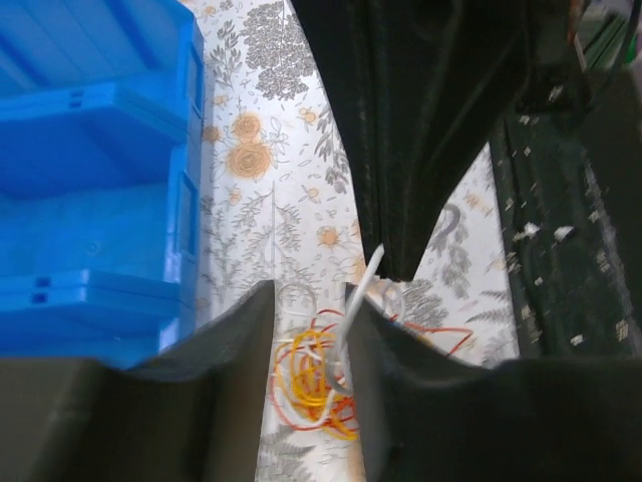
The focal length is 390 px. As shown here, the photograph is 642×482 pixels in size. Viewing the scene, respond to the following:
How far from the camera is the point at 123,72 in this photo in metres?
0.451

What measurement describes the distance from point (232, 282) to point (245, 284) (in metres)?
0.012

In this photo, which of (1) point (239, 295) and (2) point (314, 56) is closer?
(2) point (314, 56)

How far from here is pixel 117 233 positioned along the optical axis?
1.244ft

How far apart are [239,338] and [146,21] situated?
422 millimetres

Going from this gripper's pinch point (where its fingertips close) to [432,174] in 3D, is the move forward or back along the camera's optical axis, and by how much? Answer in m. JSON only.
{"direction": "back", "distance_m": 0.032}

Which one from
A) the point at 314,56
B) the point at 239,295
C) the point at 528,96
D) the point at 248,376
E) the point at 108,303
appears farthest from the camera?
the point at 528,96

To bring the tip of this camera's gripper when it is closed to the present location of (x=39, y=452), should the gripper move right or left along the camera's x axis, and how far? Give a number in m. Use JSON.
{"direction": "left", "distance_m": 0.019}

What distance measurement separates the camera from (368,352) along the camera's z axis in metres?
0.082

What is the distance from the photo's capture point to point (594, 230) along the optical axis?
1.107 feet

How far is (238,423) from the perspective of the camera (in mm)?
69

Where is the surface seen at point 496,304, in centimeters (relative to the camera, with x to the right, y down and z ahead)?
(15.1, 4.9, 32.2)

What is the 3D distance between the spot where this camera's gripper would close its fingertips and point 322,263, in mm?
201

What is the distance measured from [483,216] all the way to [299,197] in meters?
0.168

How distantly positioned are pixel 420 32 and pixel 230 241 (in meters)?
0.302

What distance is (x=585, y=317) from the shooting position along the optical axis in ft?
1.028

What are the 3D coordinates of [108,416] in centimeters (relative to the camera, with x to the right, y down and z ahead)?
(-1.7, 1.4, 3.2)

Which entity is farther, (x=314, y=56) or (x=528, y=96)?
(x=528, y=96)

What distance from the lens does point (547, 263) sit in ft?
1.094

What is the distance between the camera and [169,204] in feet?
1.058

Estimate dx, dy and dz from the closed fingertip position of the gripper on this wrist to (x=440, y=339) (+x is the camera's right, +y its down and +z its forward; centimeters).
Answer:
(10.4, 5.9, 16.7)

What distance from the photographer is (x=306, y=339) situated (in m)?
0.326

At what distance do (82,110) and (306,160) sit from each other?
194mm

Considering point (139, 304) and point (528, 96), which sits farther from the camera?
point (528, 96)

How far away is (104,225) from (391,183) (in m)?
0.355

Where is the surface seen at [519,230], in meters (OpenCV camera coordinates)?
(0.183, -0.013, 0.347)

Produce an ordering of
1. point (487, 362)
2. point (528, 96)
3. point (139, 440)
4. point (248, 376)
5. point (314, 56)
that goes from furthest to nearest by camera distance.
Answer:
point (528, 96) → point (487, 362) → point (314, 56) → point (248, 376) → point (139, 440)
